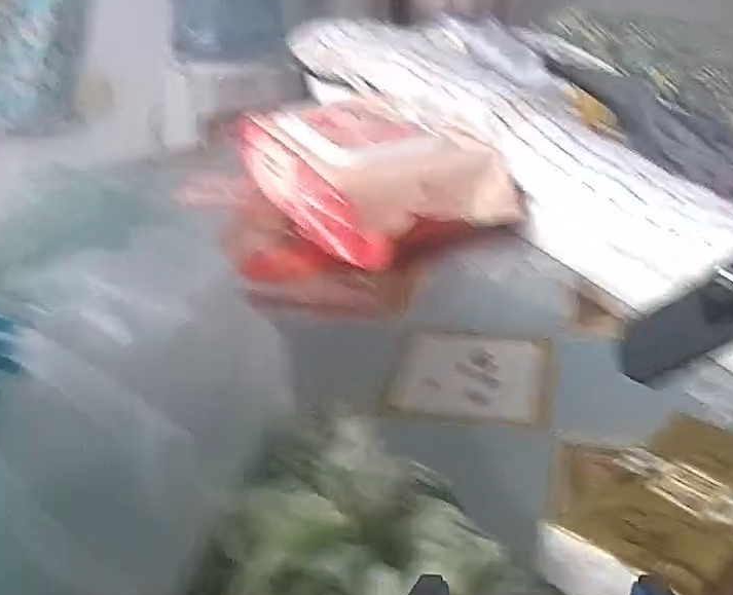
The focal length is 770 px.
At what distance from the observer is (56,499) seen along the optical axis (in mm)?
177

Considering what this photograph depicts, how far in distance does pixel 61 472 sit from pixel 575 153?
0.314 metres

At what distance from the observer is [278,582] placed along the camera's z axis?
0.618ft

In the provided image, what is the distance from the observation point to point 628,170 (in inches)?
15.13

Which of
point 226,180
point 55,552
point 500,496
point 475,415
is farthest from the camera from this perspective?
point 226,180

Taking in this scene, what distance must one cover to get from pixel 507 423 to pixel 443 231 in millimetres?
152

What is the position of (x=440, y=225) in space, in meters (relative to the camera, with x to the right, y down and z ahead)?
(0.038, -0.038, 0.405)

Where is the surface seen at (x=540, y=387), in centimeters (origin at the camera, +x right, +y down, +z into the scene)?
(6.9, 3.6, 29.9)

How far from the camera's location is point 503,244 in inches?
16.71

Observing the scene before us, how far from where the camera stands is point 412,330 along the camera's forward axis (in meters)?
0.346

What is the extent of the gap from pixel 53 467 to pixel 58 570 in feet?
0.085

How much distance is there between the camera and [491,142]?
0.439 metres

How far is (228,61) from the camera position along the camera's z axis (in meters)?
1.694

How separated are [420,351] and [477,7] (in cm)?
174.4

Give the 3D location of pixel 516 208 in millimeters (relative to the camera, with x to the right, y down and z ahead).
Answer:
(81, -50, 419)

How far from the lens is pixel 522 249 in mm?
421

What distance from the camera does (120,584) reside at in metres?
0.180

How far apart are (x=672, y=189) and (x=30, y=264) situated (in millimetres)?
294

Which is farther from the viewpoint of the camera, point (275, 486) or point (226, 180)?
point (226, 180)

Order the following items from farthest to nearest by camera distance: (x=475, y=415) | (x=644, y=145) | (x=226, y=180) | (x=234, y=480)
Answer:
(x=226, y=180)
(x=644, y=145)
(x=475, y=415)
(x=234, y=480)

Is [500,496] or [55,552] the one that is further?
[500,496]

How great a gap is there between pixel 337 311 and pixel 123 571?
0.658 feet

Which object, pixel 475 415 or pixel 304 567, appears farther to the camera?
pixel 475 415
